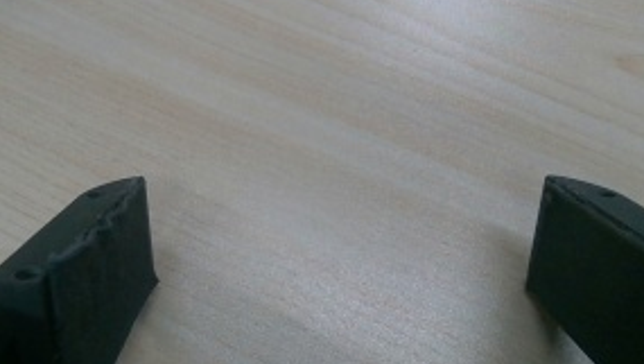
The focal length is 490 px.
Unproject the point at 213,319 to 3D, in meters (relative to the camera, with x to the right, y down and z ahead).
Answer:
(-0.022, 0.028, 0.099)

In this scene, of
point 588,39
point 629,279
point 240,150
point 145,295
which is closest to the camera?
point 629,279

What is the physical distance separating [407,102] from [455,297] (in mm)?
49

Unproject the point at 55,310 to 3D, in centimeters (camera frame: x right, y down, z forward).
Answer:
(-3.3, 1.6, 5.9)

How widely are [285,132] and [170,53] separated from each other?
1.59 inches

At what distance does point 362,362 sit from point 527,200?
2.08 inches

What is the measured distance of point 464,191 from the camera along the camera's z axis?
115 millimetres

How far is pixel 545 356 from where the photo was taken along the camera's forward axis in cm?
10.0

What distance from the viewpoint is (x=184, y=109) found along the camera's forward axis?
4.81 inches

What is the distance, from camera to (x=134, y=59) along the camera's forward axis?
12.9cm

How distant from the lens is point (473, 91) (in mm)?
128

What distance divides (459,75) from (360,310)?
0.07 m

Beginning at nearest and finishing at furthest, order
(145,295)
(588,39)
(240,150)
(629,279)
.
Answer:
(629,279), (145,295), (240,150), (588,39)

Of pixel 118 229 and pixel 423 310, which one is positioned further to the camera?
pixel 423 310

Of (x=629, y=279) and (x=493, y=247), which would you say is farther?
(x=493, y=247)

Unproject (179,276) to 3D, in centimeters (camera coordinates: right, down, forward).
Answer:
(-3.0, 2.0, 10.3)

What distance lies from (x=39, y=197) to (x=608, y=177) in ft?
0.43

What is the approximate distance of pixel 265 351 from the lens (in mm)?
97

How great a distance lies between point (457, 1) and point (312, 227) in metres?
0.08

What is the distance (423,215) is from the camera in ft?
0.37

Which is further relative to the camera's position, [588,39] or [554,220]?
[588,39]

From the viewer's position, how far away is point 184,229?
10.8cm

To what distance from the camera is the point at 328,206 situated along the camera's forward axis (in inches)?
4.40
